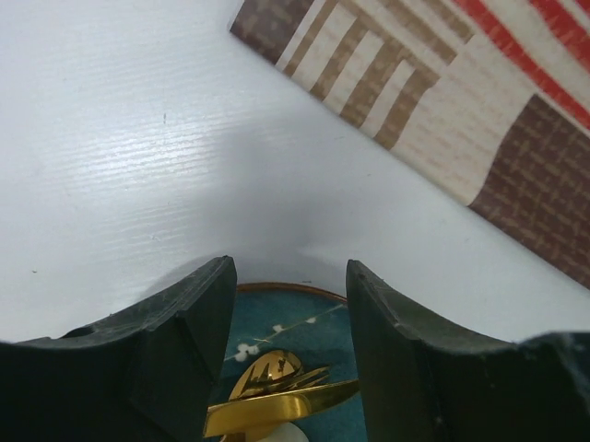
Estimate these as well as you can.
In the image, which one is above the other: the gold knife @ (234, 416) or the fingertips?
The fingertips.

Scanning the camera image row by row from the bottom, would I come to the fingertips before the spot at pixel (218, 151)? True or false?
True.

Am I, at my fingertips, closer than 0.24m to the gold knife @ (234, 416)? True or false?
True.

